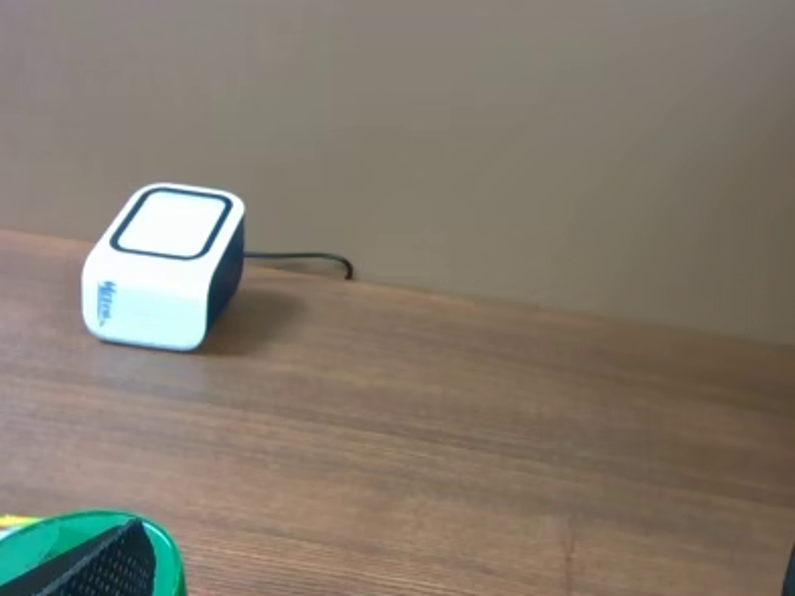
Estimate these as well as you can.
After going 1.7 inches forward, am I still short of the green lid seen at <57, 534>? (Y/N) Y
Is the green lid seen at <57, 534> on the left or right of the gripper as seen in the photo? left
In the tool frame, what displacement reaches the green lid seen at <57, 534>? 5.2 inches left, then 3.1 inches down, then 3.5 inches forward
